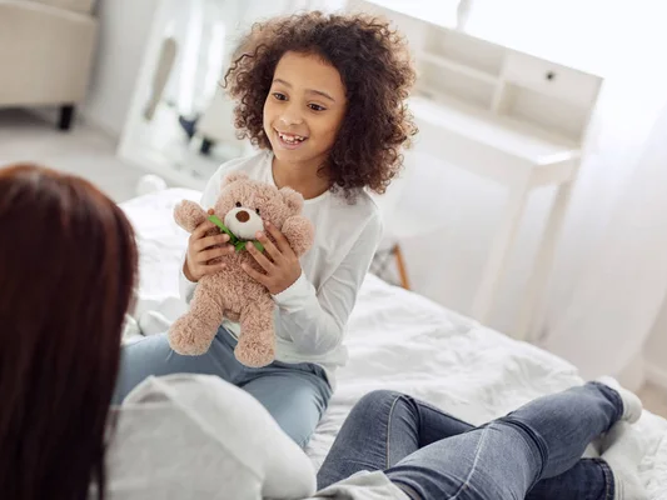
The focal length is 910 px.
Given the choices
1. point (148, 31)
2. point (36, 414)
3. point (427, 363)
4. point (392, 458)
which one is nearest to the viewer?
point (36, 414)

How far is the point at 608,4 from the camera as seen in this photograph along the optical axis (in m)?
2.43

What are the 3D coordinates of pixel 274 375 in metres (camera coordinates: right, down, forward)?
(-0.09, 0.19, 1.33)

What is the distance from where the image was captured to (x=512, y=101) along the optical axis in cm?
258

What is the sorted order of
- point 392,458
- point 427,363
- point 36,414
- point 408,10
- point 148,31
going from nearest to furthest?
point 36,414
point 392,458
point 427,363
point 408,10
point 148,31

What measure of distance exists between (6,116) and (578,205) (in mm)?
2069

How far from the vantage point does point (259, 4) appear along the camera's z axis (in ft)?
9.96

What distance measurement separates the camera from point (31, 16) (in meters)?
3.04

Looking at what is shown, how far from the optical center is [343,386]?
153 cm

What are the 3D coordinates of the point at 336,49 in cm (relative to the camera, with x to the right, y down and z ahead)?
(0, -30, 133)

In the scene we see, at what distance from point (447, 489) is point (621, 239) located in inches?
64.0

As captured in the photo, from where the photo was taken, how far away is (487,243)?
2.73 metres

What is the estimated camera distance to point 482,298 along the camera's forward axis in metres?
2.30

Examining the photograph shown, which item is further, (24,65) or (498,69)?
(24,65)

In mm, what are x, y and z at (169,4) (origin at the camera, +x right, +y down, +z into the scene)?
(-563, -844, 3113)

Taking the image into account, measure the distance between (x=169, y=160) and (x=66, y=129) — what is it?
0.50m

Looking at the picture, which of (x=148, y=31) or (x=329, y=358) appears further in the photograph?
(x=148, y=31)

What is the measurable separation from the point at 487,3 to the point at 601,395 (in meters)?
1.49

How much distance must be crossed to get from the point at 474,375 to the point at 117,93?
7.51 ft

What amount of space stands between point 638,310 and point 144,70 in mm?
1819

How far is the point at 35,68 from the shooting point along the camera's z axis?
3149 mm

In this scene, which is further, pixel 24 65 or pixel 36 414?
pixel 24 65

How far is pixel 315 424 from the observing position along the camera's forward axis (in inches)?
52.2
